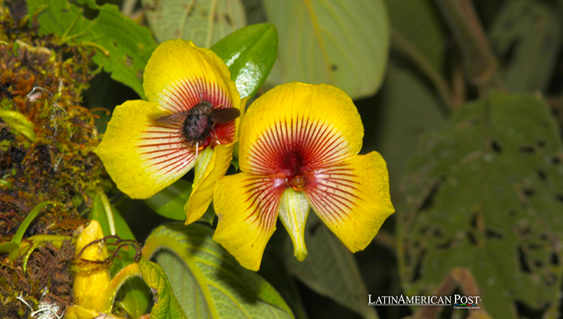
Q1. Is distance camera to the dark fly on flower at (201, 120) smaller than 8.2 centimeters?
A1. Nope

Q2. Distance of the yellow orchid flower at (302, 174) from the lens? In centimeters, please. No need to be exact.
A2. 11

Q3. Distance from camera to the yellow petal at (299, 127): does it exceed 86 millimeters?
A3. Yep

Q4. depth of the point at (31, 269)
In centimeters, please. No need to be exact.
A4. 11

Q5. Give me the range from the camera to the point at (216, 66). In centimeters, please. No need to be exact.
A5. 11

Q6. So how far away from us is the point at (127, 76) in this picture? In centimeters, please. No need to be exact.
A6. 13

